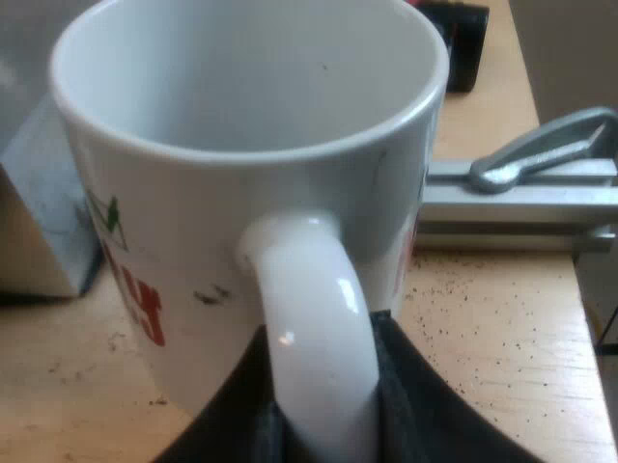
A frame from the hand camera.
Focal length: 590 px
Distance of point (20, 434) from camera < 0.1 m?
no
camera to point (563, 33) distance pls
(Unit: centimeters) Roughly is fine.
99 cm
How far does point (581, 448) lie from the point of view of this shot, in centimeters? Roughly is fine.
22 cm
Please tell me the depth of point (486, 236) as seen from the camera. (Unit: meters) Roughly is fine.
0.27 m
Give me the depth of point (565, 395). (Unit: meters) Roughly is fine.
0.23 m
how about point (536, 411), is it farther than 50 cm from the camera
no
